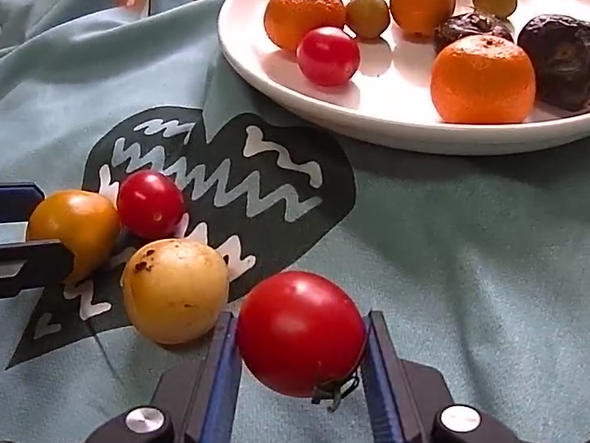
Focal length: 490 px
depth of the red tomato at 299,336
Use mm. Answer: About 105 millimetres from the camera.
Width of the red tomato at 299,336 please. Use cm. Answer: Probably around 2.9 centimetres.
